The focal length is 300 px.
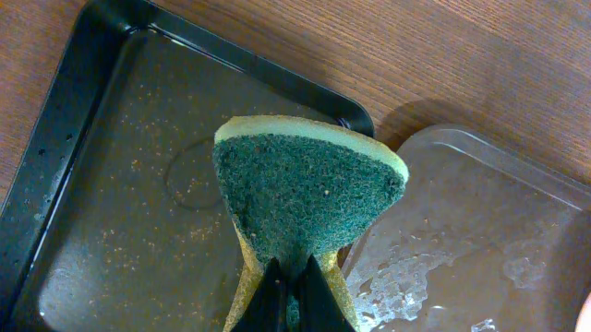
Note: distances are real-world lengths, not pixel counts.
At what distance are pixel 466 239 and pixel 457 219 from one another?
2.0cm

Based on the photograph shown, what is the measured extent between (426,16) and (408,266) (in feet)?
0.654

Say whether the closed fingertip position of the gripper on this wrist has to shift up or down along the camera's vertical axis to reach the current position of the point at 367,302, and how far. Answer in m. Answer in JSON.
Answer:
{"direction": "down", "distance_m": 0.078}

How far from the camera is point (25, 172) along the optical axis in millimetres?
176

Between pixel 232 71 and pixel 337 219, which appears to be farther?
pixel 232 71

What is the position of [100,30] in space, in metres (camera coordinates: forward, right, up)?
(0.183, -0.121, 0.084)

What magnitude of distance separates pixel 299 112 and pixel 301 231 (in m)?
0.144

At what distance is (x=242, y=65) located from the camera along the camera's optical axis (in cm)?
20.9

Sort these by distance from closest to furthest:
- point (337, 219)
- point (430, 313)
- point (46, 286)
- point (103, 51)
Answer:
point (337, 219), point (103, 51), point (46, 286), point (430, 313)

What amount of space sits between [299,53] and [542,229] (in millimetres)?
253

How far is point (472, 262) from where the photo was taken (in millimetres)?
251

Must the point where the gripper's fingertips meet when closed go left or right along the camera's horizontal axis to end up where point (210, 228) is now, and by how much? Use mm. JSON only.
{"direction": "left", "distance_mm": 64}

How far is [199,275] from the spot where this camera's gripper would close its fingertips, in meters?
0.160

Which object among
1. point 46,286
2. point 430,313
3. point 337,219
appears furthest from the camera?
point 430,313

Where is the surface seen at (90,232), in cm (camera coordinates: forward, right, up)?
(21.6, -15.0, -4.8)

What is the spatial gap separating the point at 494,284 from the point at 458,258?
0.043 meters

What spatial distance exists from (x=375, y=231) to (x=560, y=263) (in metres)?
0.173

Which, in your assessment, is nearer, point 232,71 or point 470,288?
point 232,71

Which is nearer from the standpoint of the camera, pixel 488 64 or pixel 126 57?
pixel 126 57

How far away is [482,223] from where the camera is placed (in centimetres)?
24.9

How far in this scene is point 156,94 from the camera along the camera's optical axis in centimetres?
21.3

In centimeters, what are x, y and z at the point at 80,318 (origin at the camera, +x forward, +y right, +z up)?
(22.2, -16.2, -11.4)

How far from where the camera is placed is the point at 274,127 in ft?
0.287

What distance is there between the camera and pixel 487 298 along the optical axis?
10.08 inches

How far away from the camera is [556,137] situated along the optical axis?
250 millimetres

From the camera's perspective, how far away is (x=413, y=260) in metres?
0.246

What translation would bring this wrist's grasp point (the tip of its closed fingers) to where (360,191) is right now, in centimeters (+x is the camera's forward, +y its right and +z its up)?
(0.0, 2.1, 2.6)
